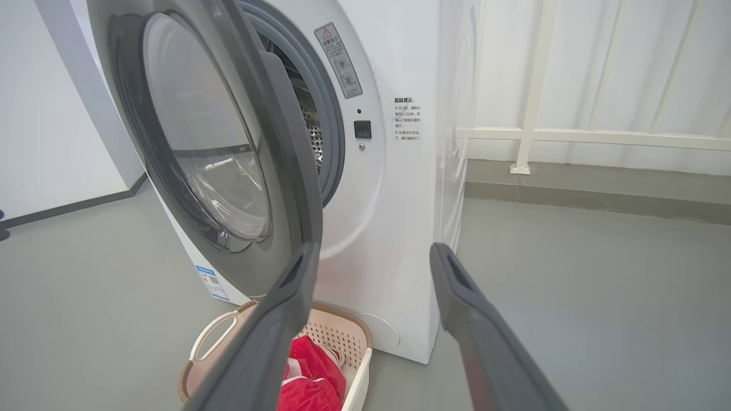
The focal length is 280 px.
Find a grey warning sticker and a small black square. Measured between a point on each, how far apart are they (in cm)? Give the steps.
Grey warning sticker: pixel (338, 60), depth ≈ 31.1 cm
Small black square: pixel (362, 129), depth ≈ 34.3 cm
Difference across the image ≈ 7.5 cm
Depth difference = 34.3 − 31.1 = 3.2 cm
Total distance = √(difference across the image² + depth difference²) = √(7.5² + 3.2²) = 8.2 cm
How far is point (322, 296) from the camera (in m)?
0.51
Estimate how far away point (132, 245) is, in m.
1.02
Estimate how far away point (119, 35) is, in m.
0.32
